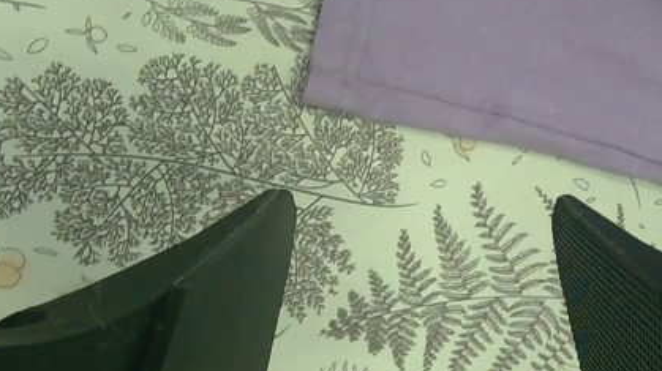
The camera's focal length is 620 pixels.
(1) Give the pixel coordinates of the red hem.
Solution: red hem not visible
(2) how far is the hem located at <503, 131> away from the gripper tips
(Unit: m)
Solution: 0.125 meters
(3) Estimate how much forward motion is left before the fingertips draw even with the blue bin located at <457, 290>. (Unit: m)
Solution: not in this picture
